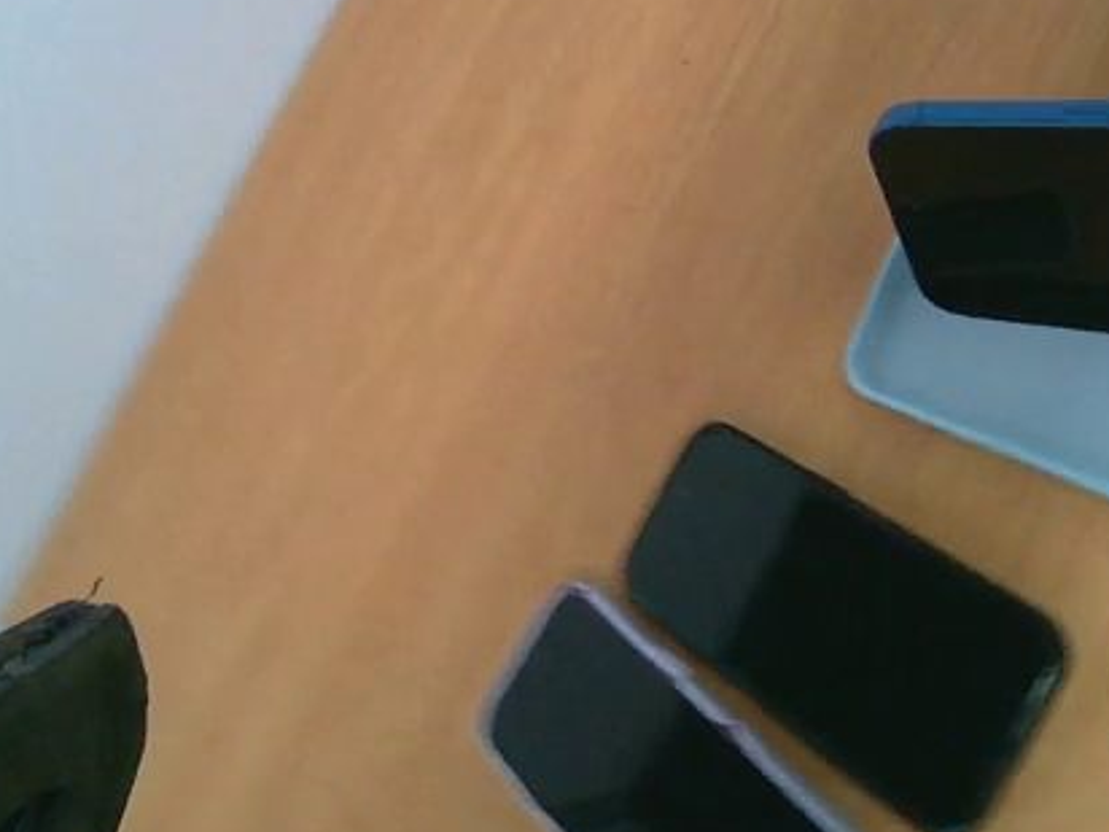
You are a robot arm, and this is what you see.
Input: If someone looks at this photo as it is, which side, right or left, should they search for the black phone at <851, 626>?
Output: Right
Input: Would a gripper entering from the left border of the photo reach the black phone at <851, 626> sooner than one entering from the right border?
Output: No
